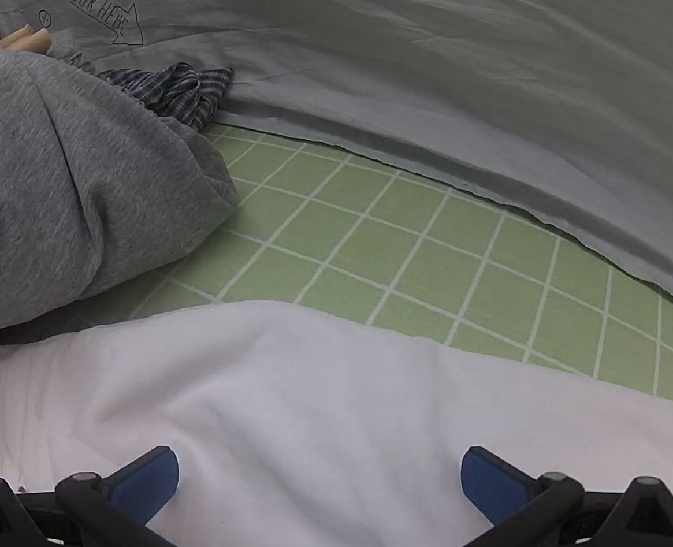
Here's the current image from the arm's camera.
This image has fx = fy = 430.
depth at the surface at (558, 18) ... 7.2 in
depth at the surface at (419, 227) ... 9.9 in
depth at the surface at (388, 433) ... 6.2 in
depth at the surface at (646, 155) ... 8.1 in
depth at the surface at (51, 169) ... 6.2 in
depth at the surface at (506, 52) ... 8.6 in
